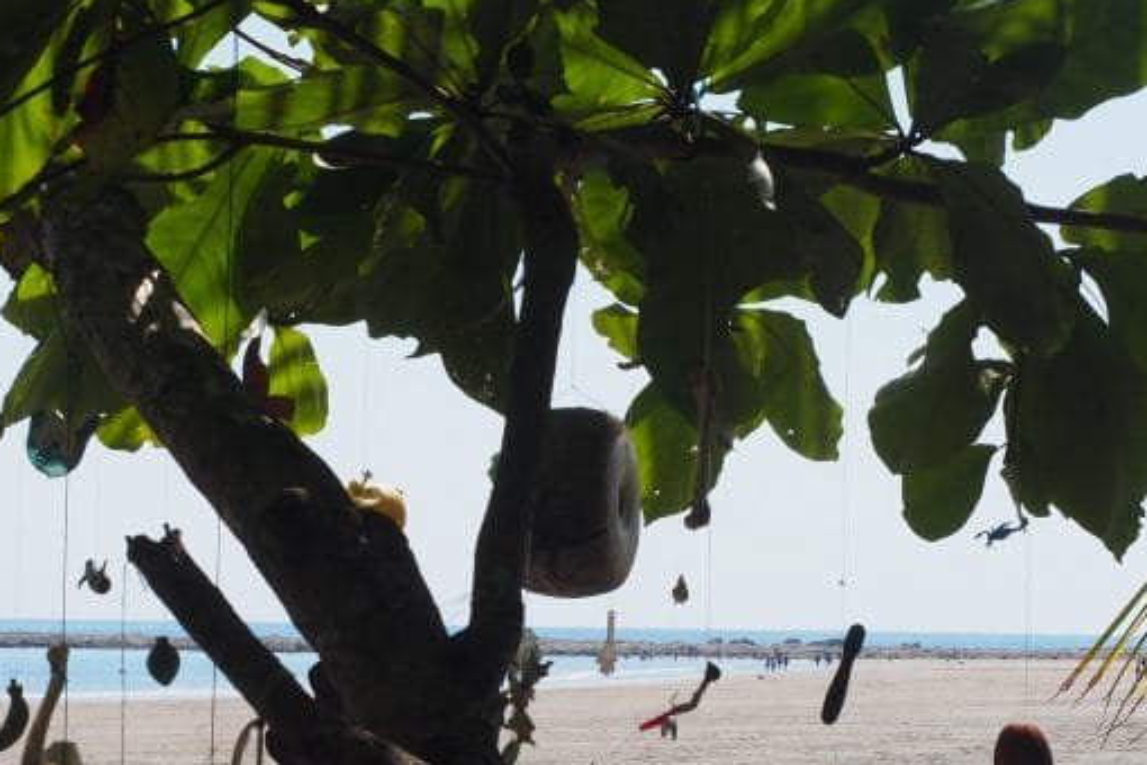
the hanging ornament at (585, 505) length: 18 cm
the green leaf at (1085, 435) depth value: 311 cm
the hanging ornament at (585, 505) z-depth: 346 cm
